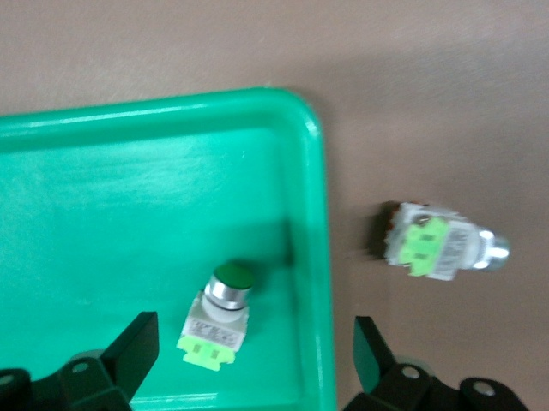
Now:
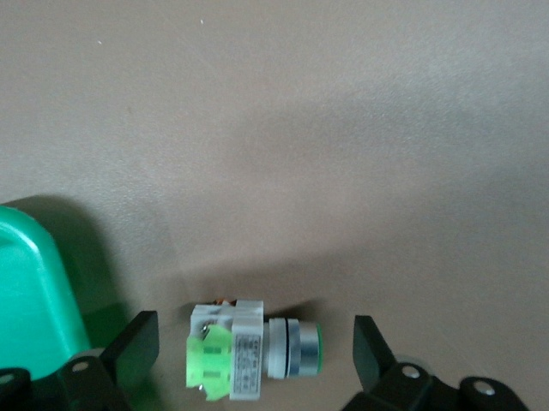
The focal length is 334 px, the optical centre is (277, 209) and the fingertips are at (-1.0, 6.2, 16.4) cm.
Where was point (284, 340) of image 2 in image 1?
[478, 241]
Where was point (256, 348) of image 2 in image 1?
[463, 241]
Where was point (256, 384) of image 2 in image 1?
[452, 268]
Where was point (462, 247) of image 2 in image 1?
out of view
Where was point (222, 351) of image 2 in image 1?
[435, 239]
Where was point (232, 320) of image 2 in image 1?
[445, 217]
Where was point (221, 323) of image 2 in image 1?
[436, 218]
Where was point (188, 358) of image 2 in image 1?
[406, 241]
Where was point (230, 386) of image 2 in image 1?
[432, 267]
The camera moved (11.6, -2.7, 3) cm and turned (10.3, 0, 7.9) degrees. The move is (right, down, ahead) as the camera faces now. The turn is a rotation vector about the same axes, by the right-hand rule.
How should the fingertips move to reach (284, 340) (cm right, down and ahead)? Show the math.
Match in image 1: (478, 241)
Lens distortion: small
Without the rotation = (478, 241) rotated by (-10.3, 0, -7.9) degrees = (490, 274)
Disparity in x = 490 − 284 = 206 px
Pixels from centre = 490 − 277 = 213 px
Depth = (focal length × move right − pixels from centre × move ahead) ÷ disparity = (334 × 11.6 − 213 × 3) ÷ 206 = (3874.4 − 639) ÷ 206 = 3235.4 ÷ 206 = 15.7 cm
Right of the camera = (x − centre x) × depth ÷ focal length = (284 − 277) × 15.7 ÷ 334 = 0.3 cm
Down from the camera = (y − centre y) × depth ÷ focal length = (340 − 209) × 15.7 ÷ 334 = 6.2 cm
From the fingertips = (right, down, depth) − fingertips = (0.3, 6.2, 15.7) − (-1.0, 6.2, 16.4) = (1.3, 0.0, -0.7) cm
Would closing now pinch that exact spot? yes
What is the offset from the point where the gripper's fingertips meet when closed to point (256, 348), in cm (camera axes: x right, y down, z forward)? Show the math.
Match in image 1: (463, 241)
Lens distortion: small
Without the rotation = (463, 241) rotated by (-10.3, 0, -7.9) degrees = (475, 276)
Disparity in x = 475 − 256 = 219 px
Pixels from centre = 475 − 277 = 198 px
Depth = (focal length × move right − pixels from centre × move ahead) ÷ disparity = (334 × 11.6 − 198 × 3) ÷ 219 = (3874.4 − 594) ÷ 219 = 3280.4 ÷ 219 = 15.0 cm
Right of the camera = (x − centre x) × depth ÷ focal length = (256 − 277) × 15.0 ÷ 334 = -0.9 cm
Down from the camera = (y − centre y) × depth ÷ focal length = (348 − 209) × 15.0 ÷ 334 = 6.2 cm
From the fingertips = (right, down, depth) − fingertips = (-0.9, 6.2, 15.0) − (-1.0, 6.2, 16.4) = (0.1, 0.0, -1.4) cm
Would closing now pinch that exact spot? yes
